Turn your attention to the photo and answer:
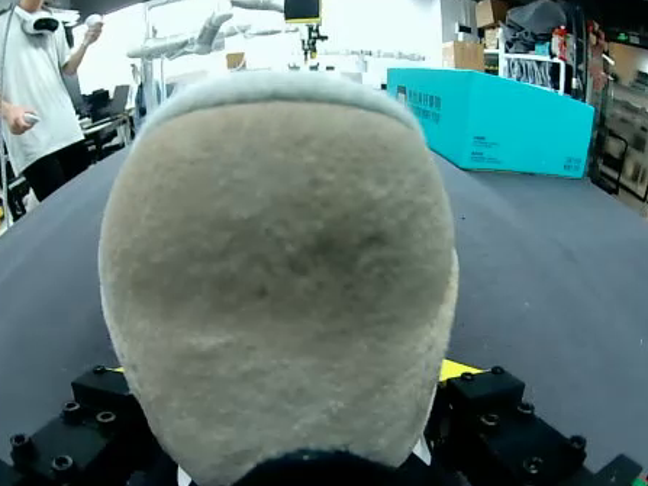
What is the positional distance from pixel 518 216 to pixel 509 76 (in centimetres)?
393.2

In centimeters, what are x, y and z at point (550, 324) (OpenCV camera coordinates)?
(14.0, 4.9, 14.4)

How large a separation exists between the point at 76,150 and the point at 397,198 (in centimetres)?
138.0

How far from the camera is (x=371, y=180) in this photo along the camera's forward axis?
4.5 cm

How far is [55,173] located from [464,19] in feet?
17.809

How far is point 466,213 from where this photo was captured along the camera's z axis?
267mm

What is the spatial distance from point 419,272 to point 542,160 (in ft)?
1.617

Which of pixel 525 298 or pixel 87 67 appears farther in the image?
pixel 87 67

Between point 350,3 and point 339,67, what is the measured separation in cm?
101.8

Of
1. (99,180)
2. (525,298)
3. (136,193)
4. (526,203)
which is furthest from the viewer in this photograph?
(99,180)

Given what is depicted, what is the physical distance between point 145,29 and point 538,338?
86.45 inches

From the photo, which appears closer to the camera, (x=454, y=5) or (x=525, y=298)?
(x=525, y=298)

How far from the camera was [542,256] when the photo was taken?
0.675 ft

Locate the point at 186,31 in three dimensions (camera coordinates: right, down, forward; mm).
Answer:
(-797, -1282, 1368)

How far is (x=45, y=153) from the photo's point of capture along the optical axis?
0.728m

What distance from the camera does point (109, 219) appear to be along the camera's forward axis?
0.044 metres

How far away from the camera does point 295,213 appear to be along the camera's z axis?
4.4cm

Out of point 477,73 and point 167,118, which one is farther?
point 477,73

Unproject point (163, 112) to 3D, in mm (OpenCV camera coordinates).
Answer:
(-28, -23, 45)

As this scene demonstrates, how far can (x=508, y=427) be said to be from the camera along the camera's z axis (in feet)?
0.177

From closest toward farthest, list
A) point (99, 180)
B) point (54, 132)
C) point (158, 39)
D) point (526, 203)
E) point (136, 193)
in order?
point (136, 193) → point (526, 203) → point (99, 180) → point (54, 132) → point (158, 39)

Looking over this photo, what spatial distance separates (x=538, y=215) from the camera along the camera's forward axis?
27.1 centimetres

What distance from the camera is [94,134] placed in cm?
130.6
